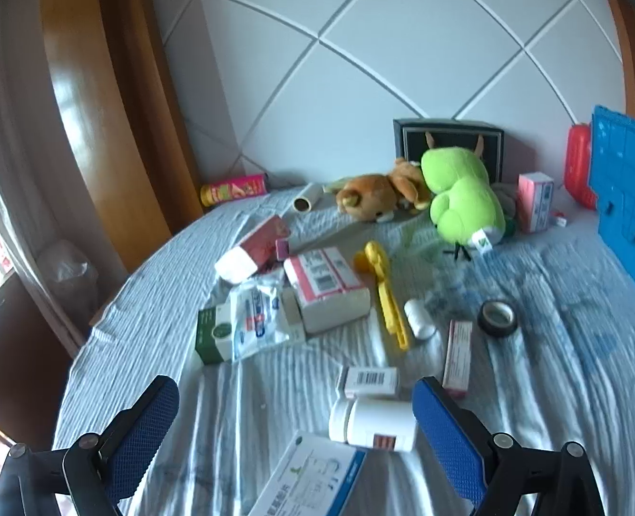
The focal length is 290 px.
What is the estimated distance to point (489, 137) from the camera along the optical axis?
59.5 cm

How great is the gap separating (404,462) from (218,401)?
8.49 inches

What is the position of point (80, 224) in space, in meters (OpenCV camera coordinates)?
(-1.144, -0.206, 1.084)

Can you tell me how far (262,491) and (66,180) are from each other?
1512mm

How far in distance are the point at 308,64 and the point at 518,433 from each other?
34.52 inches

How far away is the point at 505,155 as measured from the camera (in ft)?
2.35

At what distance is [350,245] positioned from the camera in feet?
1.76

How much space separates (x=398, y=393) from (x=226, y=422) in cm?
18.8

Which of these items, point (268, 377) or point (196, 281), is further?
point (196, 281)

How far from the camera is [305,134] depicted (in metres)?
0.80

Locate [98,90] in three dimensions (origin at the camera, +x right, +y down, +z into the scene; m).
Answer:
(-0.628, -0.535, 0.587)

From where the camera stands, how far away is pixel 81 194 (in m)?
1.01

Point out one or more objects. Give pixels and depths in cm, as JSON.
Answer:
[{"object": "white bottle", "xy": [371, 426], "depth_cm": 21.4}]

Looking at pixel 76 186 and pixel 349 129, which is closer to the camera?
pixel 349 129

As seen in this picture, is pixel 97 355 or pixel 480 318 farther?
pixel 97 355

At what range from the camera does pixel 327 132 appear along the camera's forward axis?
0.79 metres

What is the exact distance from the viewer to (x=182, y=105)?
771mm

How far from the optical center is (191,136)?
2.727 ft
